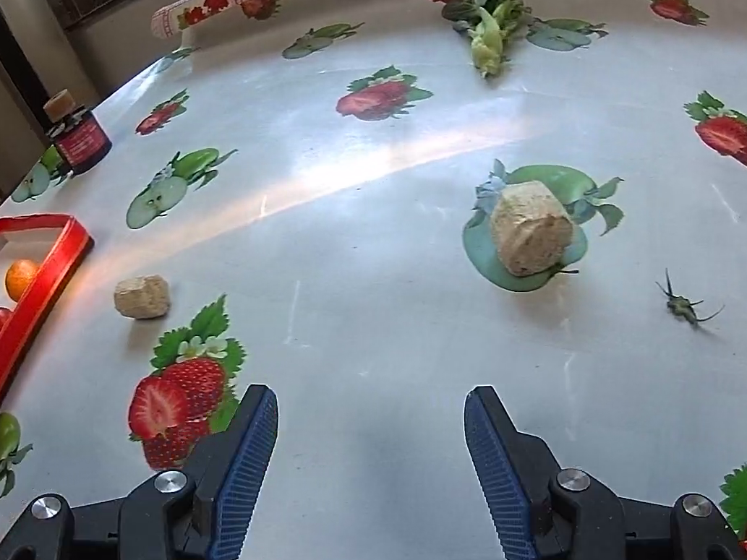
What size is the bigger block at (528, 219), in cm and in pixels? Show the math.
True size ~ 3.9 cm
Edge pixels: (514, 184), (548, 268)
Apparent size = sqrt((548 - 514)**2 + (268 - 184)**2) = 91 px
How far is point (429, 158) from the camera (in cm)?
25.8
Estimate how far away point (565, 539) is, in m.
0.064
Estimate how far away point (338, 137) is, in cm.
29.8
